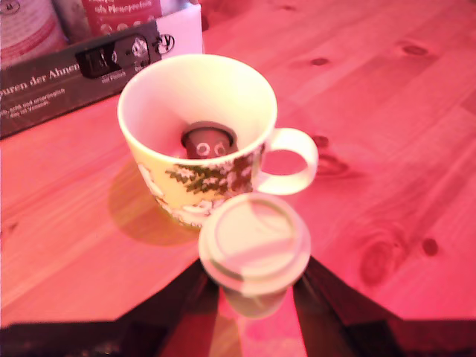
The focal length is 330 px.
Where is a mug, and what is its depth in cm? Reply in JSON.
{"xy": [197, 120], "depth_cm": 23.1}
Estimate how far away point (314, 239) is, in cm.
22.3
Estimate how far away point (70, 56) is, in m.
0.240
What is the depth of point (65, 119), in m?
0.270
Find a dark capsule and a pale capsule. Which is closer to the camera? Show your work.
Dark capsule: at (209, 140), depth ≈ 22.1 cm
Pale capsule: at (254, 241), depth ≈ 10.8 cm
Depths: 10.8 < 22.1
Closer to the camera: pale capsule
